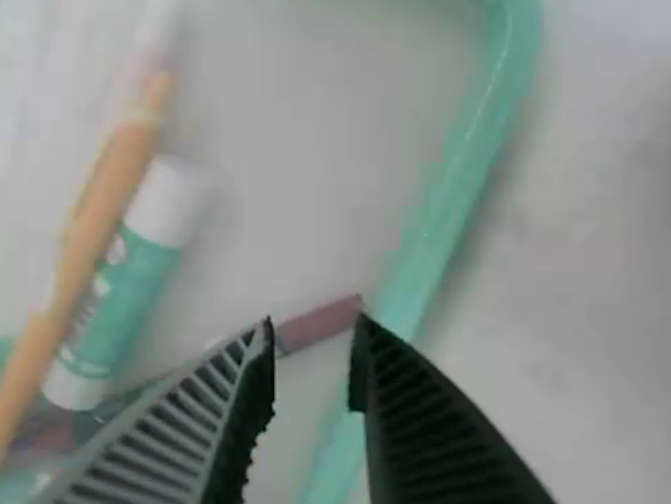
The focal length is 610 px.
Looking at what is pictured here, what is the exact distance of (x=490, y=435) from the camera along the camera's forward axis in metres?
0.097

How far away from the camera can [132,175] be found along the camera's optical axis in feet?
0.625

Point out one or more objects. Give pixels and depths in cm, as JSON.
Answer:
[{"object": "pouch", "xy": [476, 133], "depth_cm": 17.9}, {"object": "teal-labelled glue stick", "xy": [128, 284], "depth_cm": 19.7}, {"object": "orange pencil", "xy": [82, 256], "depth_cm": 19.8}, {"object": "pinkish bar", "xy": [333, 314], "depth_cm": 19.7}]

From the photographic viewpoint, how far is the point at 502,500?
8.5cm

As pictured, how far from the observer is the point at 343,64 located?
0.180 metres

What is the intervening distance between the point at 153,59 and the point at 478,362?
136mm

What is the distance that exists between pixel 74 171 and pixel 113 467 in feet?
0.427

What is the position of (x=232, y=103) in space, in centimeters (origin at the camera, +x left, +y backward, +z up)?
(3.1, -18.5, 4.5)

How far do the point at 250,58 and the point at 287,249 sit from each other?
59 millimetres

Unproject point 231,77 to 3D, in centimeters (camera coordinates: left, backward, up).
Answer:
(3.1, -18.3, 5.3)

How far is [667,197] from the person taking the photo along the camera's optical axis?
178 millimetres

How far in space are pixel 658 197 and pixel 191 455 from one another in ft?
0.486

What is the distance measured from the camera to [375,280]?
193 millimetres

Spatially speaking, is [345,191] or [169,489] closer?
[169,489]

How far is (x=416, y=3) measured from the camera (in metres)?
0.174

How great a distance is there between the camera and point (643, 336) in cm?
18.7

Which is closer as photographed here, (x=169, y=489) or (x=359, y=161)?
(x=169, y=489)
